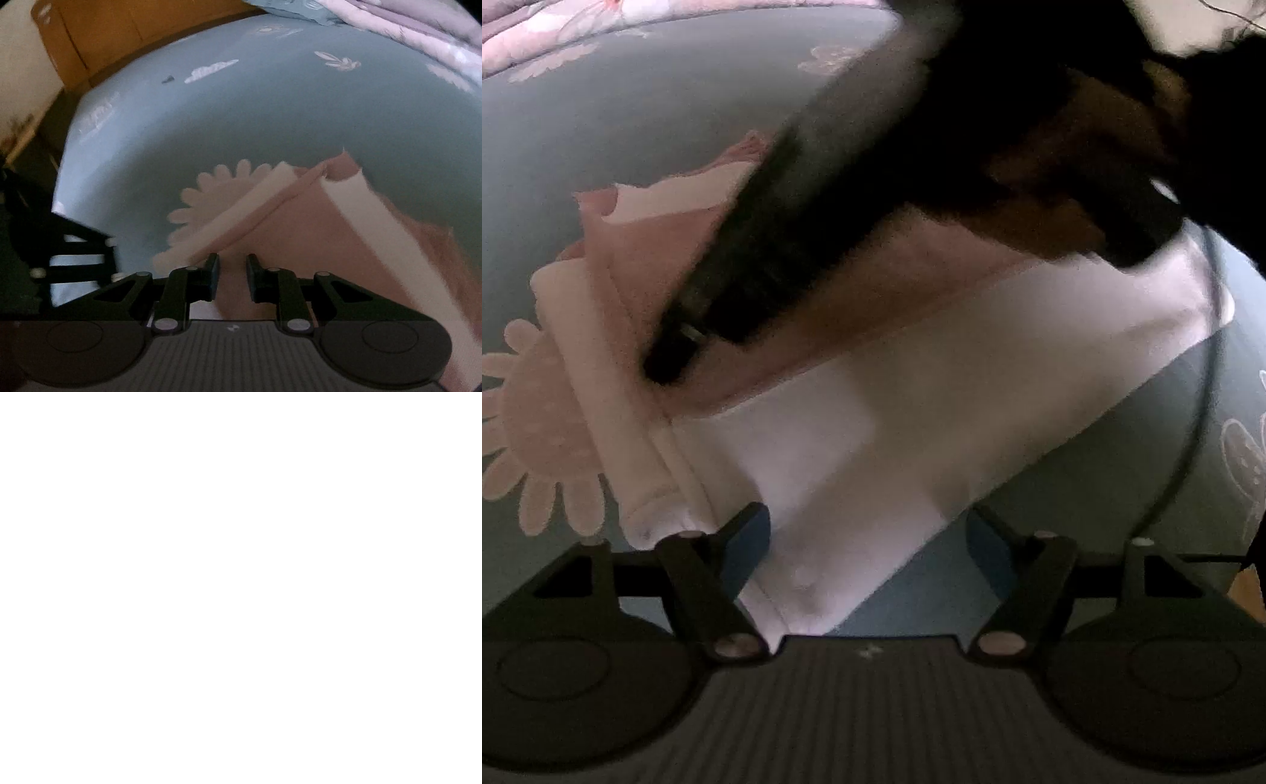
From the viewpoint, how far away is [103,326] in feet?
0.166

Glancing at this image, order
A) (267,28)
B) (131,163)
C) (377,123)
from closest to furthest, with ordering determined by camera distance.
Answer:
1. (377,123)
2. (131,163)
3. (267,28)

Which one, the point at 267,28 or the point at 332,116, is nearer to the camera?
the point at 332,116

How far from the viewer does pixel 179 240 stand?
202mm

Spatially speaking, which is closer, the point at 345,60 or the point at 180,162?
the point at 180,162

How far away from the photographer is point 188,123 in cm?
30.9

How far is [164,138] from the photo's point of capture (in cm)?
30.4

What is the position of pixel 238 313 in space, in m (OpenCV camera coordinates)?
(0.003, 0.070, 0.138)

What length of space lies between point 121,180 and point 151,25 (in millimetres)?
794

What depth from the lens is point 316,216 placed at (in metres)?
0.150

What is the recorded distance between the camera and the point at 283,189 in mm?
177

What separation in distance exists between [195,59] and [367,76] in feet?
1.388

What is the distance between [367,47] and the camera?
36.3 cm

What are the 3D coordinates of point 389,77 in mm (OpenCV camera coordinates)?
(277, -234, 275)

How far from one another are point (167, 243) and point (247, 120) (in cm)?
18.2

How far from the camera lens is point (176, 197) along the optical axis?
23.3cm

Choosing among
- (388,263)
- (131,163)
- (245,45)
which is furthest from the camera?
(245,45)

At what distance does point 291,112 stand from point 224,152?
0.347 feet

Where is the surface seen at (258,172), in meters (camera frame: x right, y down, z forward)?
(0.024, -0.037, 0.221)

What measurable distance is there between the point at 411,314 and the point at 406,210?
146 mm

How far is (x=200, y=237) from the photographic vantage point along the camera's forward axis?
0.178 metres

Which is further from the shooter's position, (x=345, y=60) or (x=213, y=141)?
(x=345, y=60)

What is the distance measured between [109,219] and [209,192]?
0.134m
